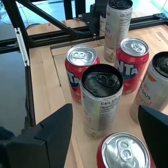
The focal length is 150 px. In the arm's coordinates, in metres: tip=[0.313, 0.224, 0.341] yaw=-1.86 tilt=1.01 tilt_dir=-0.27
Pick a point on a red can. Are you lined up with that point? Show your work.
Red can: at (123, 150)
Going straight down, the gripper lands at: (106, 144)
Offset right in the image ≈ 0.020 m
Offset up in the image ≈ -0.008 m
Image right, in the arm's axes = (cos(yaw), sin(yaw)) = (cos(-1.86), sin(-1.86)) = (-0.285, -0.958)
Image up, in the arm's axes = (-sin(yaw), cos(yaw)) = (0.958, -0.285)
Move = offset right * image right + offset up * image up = 0.020 * (-0.285, -0.958) + (-0.008) * (0.958, -0.285) = (-0.013, -0.017) m
Target = tip + move = (0.313, 0.224) + (-0.013, -0.017) = (0.300, 0.207) m
Distance to move = sqrt((-0.013)^2 + (-0.017)^2) = 0.021 m
Lined up (within 0.02 m)? 0.021 >= 0.02, so no
